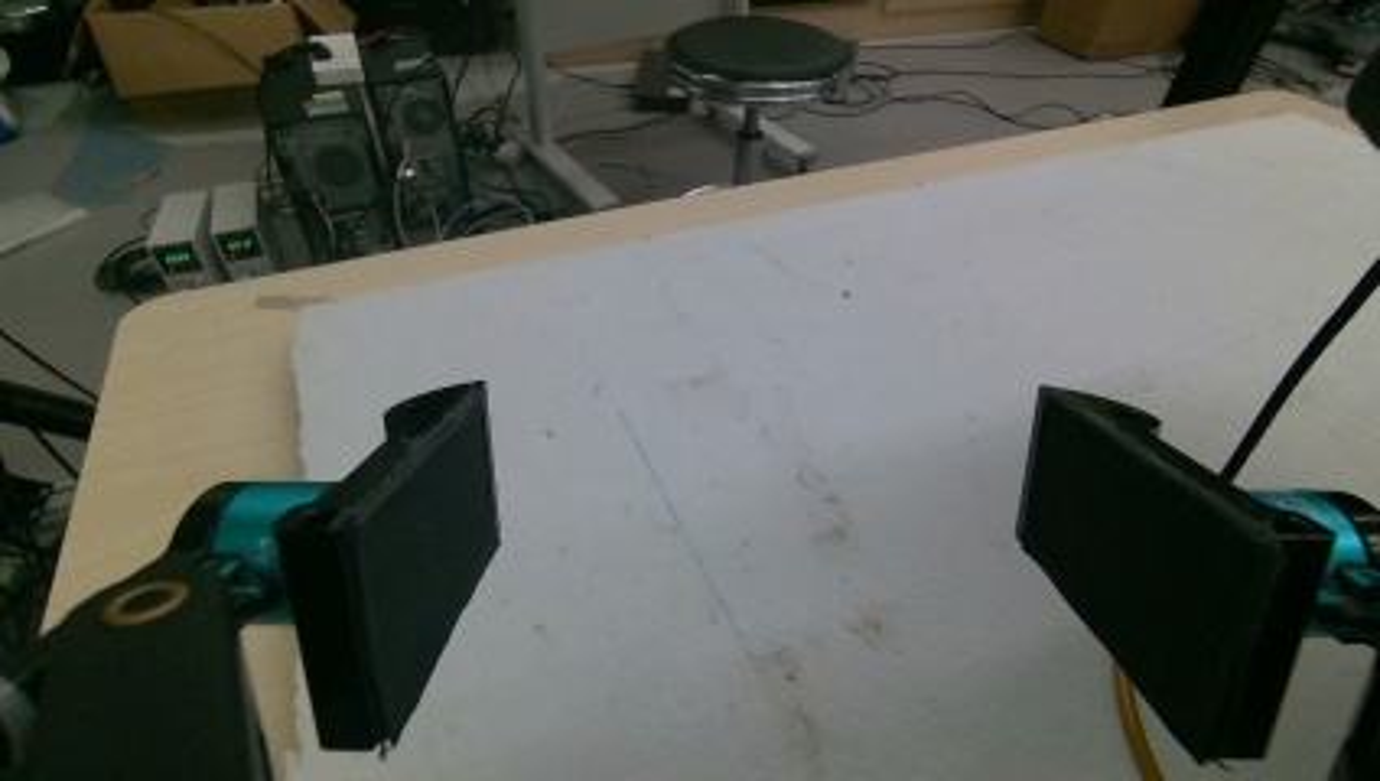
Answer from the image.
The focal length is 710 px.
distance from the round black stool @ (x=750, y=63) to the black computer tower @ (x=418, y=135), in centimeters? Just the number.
80.2
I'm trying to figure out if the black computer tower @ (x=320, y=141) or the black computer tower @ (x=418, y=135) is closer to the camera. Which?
black computer tower @ (x=320, y=141)
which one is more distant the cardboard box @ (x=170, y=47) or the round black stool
cardboard box
